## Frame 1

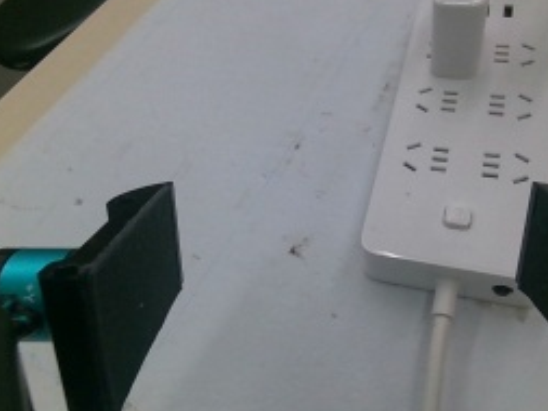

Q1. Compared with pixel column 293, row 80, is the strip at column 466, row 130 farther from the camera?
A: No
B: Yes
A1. A

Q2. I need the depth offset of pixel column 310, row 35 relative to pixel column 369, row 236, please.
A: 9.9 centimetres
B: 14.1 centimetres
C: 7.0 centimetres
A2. B

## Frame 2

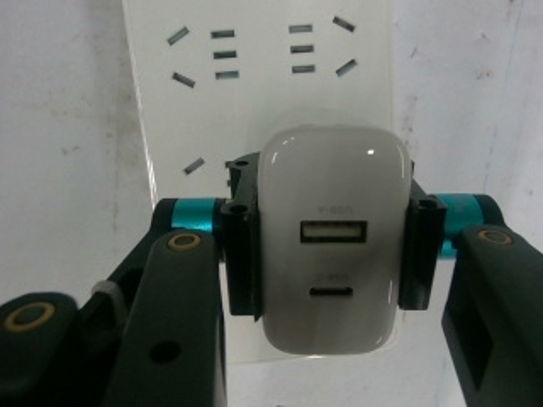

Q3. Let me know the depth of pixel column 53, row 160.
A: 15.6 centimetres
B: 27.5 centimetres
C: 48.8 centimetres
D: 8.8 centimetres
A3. A

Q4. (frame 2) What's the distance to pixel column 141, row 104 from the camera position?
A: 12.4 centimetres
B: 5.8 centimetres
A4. A

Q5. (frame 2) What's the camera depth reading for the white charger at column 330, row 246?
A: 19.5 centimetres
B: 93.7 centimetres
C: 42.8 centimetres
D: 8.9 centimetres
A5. D

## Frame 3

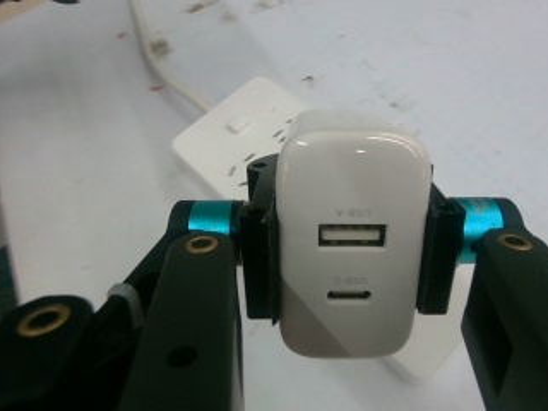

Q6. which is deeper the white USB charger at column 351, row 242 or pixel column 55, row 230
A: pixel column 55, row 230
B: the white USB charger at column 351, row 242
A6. A

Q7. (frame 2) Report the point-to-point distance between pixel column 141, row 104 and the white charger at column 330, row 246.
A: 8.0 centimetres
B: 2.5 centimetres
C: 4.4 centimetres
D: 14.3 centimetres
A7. A

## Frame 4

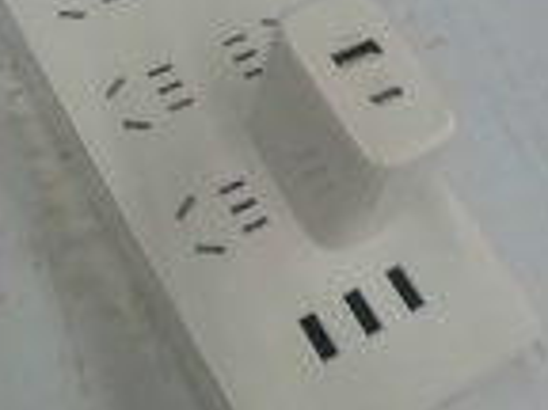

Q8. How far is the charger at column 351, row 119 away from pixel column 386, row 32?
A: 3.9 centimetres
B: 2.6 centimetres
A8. B

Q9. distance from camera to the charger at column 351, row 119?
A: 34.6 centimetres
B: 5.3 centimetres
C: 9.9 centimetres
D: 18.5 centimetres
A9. D

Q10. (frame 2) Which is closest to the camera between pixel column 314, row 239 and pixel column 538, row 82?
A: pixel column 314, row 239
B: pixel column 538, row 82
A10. A

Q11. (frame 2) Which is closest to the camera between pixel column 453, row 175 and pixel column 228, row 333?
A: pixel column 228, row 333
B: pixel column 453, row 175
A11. A

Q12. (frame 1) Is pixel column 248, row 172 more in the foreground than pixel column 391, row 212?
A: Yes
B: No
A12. B

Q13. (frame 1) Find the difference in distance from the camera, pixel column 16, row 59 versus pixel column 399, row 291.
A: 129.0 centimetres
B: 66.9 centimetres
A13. B

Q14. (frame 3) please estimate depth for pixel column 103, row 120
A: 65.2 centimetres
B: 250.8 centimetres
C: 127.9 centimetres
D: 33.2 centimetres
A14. D

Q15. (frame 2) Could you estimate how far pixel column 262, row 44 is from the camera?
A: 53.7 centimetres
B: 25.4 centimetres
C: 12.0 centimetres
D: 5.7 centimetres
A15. C

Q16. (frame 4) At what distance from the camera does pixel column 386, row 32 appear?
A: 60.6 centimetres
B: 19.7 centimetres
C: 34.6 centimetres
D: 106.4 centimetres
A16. B

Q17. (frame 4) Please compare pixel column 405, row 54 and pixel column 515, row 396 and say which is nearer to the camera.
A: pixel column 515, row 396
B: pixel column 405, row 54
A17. B

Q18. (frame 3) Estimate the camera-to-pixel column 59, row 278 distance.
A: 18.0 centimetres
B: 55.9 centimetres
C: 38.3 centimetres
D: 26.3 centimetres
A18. D

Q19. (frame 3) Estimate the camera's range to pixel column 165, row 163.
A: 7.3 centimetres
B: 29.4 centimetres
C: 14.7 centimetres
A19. B

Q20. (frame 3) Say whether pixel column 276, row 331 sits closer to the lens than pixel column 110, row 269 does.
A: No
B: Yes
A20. B

